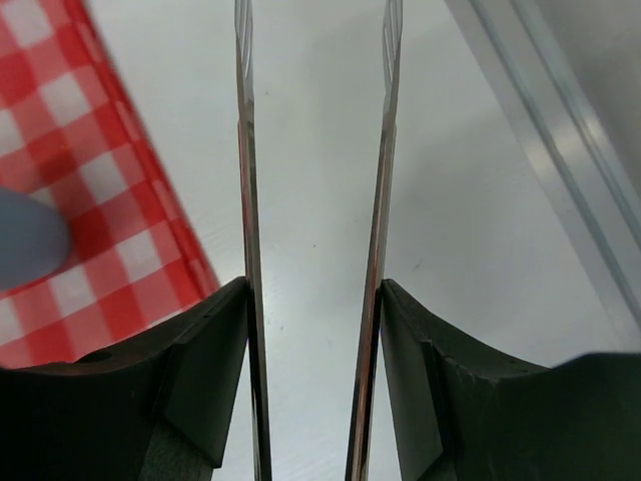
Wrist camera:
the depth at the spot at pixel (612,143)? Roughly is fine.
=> Roughly 30 cm.
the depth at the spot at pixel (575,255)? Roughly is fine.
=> Roughly 29 cm.
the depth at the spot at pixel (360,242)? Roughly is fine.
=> Roughly 29 cm.
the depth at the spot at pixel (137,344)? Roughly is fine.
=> Roughly 8 cm.
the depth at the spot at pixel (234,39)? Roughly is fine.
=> Roughly 30 cm.
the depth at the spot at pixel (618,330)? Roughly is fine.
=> Roughly 29 cm.
